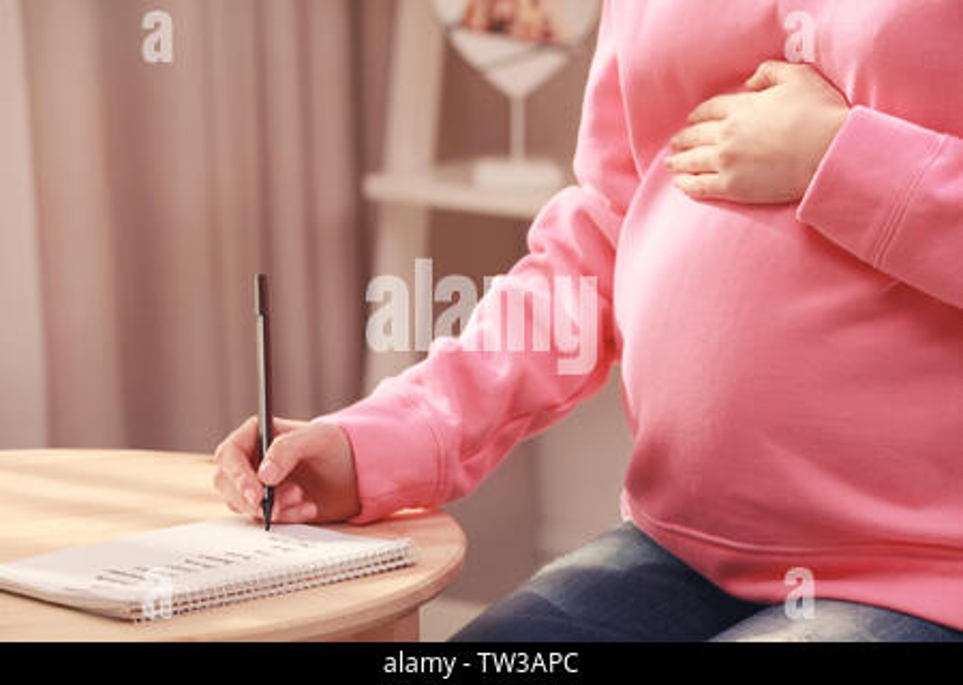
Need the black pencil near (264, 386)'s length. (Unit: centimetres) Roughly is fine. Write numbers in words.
Seventeen centimetres.
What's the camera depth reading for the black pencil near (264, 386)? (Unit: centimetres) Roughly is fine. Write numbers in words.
One hundred forty-seven centimetres.
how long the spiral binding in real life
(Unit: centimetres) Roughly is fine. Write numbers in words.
Nineteen centimetres.
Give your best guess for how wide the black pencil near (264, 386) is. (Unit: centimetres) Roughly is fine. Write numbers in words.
One centimetre.
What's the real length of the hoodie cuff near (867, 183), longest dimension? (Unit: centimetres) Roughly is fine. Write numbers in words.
Nine centimetres.
